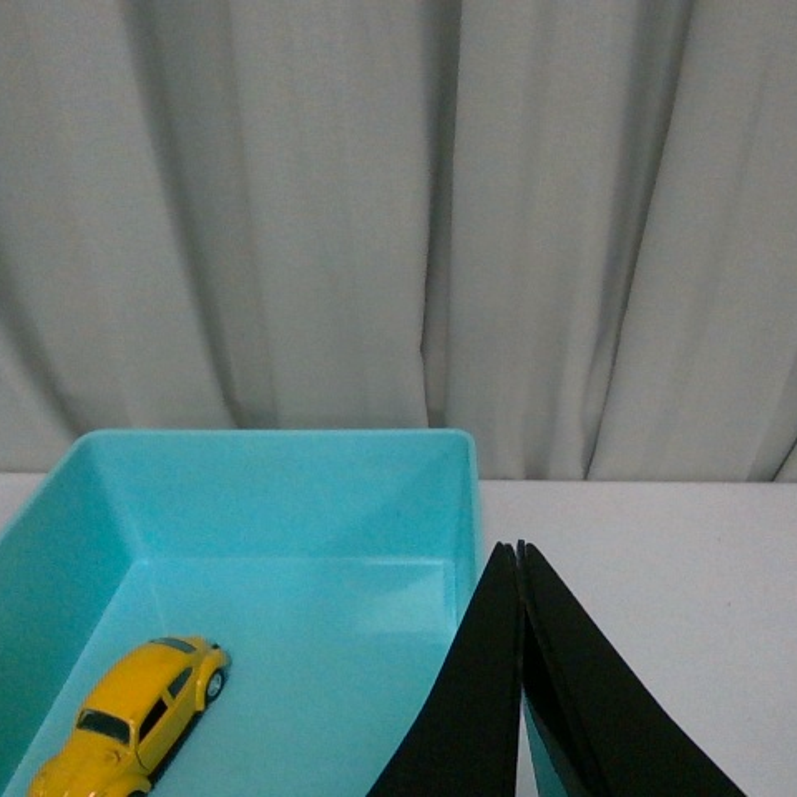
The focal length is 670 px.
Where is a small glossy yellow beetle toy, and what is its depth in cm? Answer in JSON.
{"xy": [132, 719], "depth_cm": 30.3}
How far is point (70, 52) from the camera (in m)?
0.350
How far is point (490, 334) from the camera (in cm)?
44.8
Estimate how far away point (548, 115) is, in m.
0.369
